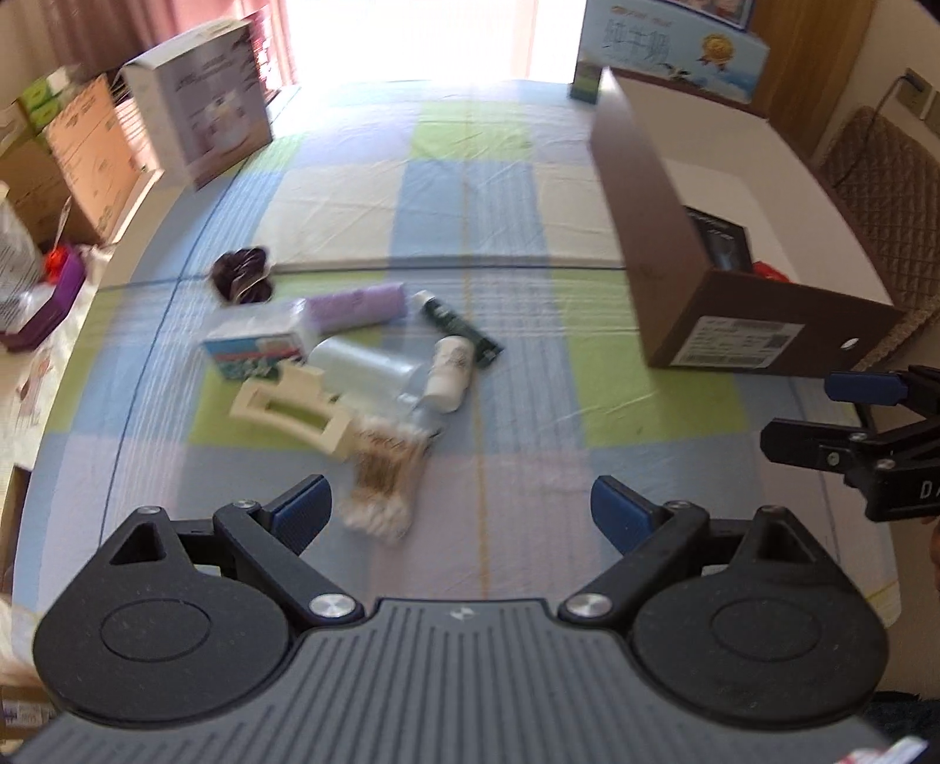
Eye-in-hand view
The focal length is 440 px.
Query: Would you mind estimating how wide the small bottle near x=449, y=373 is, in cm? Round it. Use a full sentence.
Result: The width of the small bottle near x=449, y=373 is 3 centimetres.
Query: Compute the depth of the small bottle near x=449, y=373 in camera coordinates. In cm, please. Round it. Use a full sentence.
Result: The z-distance from the camera to the small bottle near x=449, y=373 is 30 centimetres.
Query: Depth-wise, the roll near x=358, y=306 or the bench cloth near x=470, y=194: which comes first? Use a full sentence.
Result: Depth-wise, of the roll near x=358, y=306 and the bench cloth near x=470, y=194, the nearer is the roll.
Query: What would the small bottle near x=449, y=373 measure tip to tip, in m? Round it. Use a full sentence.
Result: In the real world, the longest dimension of the small bottle near x=449, y=373 is about 0.06 metres.
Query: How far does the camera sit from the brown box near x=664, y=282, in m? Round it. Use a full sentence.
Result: The distance from the camera to the brown box near x=664, y=282 is 0.30 metres.
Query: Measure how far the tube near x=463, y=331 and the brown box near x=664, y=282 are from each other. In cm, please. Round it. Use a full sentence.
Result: In the real scene, the tube near x=463, y=331 and the brown box near x=664, y=282 are separated by 16 centimetres, point to point.
